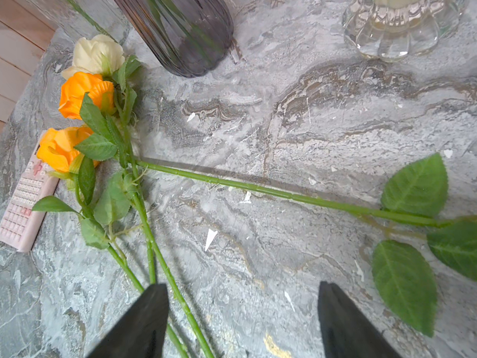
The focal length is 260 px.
Q: Suppose the orange rose at [83, 83] is slid to the right in the camera's view while the gripper stays still. Relative to the gripper, is the orange rose at [83, 83] moving toward it or away from it?
A: Toward it
Q: Would pulling the pink calculator to the right bring it closer to the centre of the photo?
A: Yes
Q: If the image were rotated 180 degrees, which side would the orange rose at [83, 83] be on, right or left?
A: Right
Q: If you read the image row by row starting at the top edge, which of the pink calculator or the orange rose at [83, 83] comes up first?
A: The orange rose
Q: Which half of the picture (left or right) would you mask so that the pink calculator disappears?
A: Left
